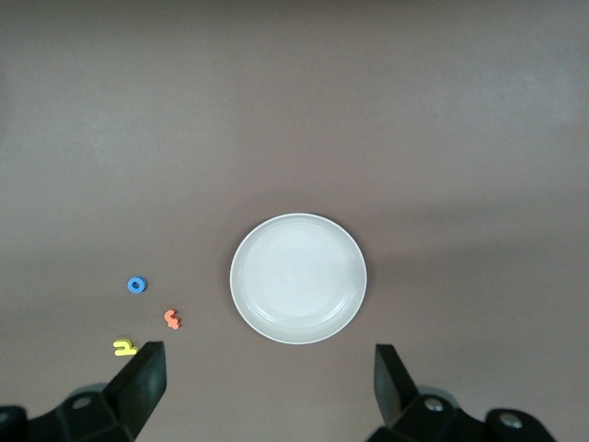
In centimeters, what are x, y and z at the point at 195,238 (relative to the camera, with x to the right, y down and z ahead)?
(-15.0, 2.4, 52.7)

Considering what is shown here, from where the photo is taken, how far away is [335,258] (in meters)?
0.531

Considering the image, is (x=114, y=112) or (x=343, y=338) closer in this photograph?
(x=114, y=112)

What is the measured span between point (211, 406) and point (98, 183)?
390 millimetres

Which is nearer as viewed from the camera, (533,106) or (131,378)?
(131,378)

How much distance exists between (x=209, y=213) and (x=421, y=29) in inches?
15.33

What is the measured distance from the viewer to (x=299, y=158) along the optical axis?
507 mm

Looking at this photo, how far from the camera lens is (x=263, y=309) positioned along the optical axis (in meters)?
0.542

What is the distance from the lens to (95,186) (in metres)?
0.511

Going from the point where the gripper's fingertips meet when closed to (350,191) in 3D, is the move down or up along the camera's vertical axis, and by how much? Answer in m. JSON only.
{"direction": "up", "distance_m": 0.104}

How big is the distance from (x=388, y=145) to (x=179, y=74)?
306mm

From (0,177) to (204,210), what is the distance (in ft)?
0.969

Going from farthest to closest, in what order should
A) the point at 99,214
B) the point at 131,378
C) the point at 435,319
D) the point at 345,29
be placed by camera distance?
the point at 435,319
the point at 99,214
the point at 345,29
the point at 131,378

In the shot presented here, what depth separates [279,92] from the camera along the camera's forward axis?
49.1cm

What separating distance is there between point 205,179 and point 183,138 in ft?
0.209

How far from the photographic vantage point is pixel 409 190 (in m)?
0.517

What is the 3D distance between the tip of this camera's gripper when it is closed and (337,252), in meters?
0.373

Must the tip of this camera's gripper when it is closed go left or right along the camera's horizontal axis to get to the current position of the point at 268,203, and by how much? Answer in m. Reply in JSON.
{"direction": "left", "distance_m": 0.031}

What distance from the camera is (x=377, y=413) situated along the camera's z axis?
58.1cm

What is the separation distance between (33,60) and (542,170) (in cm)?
73.1

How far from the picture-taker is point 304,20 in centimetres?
47.5

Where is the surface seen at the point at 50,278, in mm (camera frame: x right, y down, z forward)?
(-373, 85, 534)

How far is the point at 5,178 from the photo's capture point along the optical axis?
50.7 centimetres

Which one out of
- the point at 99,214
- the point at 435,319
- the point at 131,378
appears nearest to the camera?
the point at 131,378

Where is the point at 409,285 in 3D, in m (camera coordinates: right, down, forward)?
(0.171, 0.097, 0.543)

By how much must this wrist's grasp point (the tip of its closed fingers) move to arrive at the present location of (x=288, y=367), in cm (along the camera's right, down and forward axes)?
(-0.2, 17.2, 40.1)

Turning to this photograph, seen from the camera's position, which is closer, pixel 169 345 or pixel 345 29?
pixel 345 29
